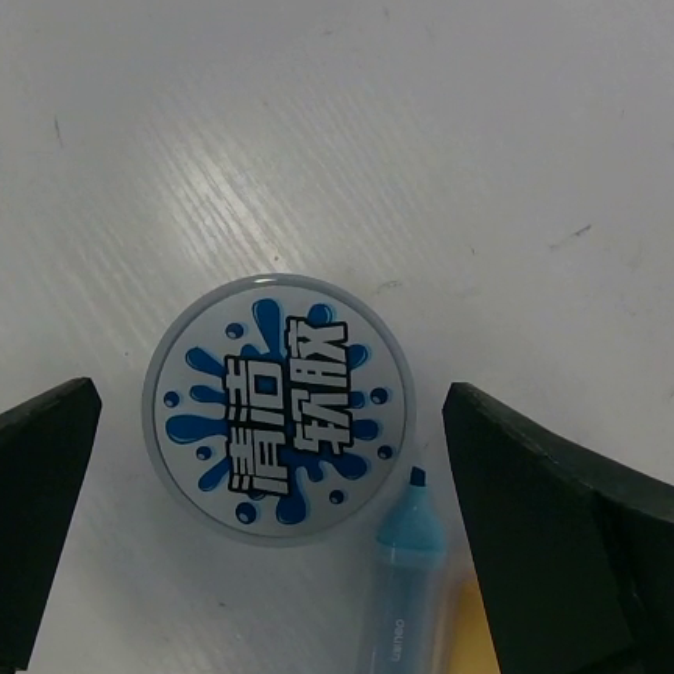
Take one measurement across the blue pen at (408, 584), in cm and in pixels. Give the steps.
Real size: about 2.2 cm
Edge pixels: (376, 580), (440, 589)
Apparent size = sqrt((440 - 376)^2 + (589 - 580)^2) = 65 px
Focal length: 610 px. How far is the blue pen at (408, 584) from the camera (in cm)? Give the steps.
Distance = focal length * real size / apparent size = 610 * 2.2 / 65 = 20.6 cm
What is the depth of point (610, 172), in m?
0.210
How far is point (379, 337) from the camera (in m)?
0.141
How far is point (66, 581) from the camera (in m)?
0.207
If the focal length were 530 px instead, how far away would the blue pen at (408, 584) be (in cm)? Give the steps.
Distance = focal length * real size / apparent size = 530 * 2.2 / 65 = 17.9 cm
